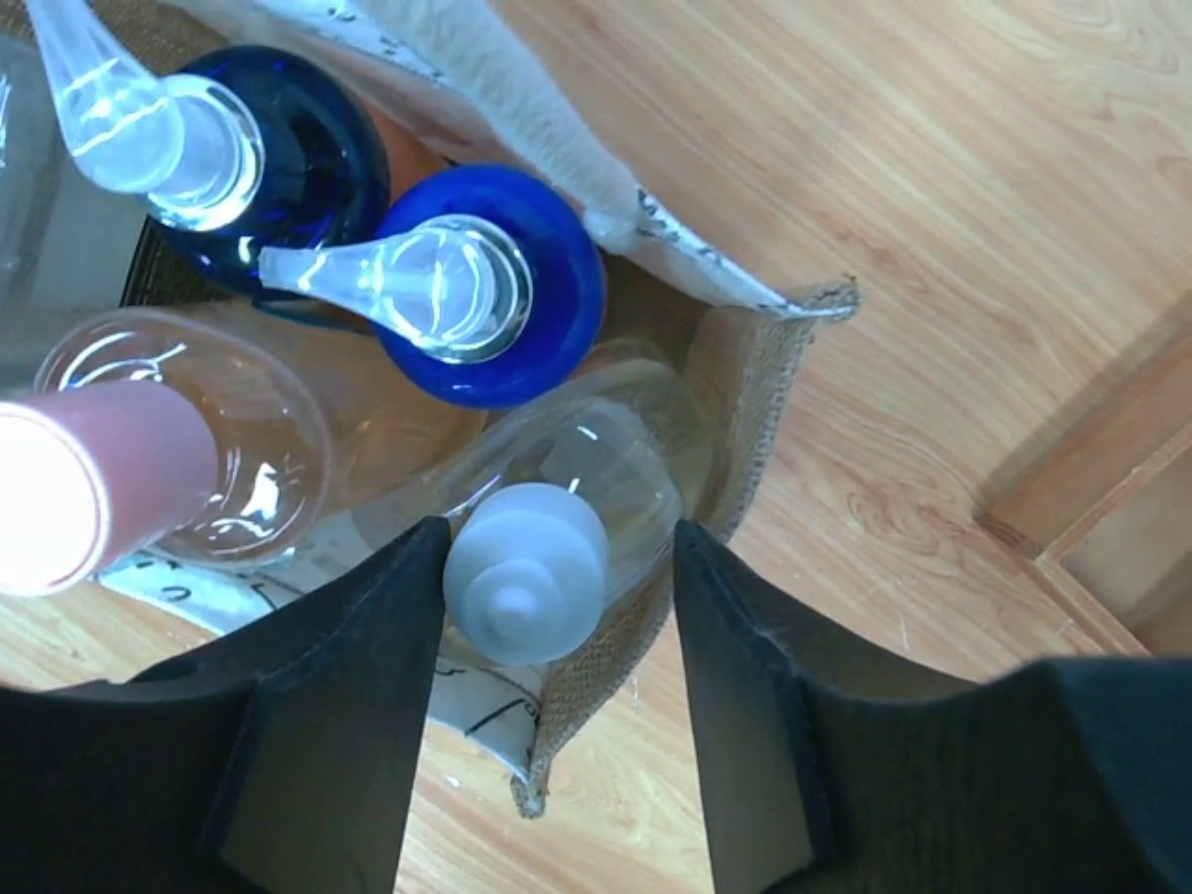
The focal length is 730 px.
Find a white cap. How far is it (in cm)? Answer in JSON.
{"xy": [529, 568], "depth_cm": 12.6}
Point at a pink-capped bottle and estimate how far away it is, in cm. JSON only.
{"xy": [84, 494], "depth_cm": 10.6}
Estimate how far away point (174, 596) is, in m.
0.166
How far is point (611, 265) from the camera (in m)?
0.289
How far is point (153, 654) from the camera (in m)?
0.338
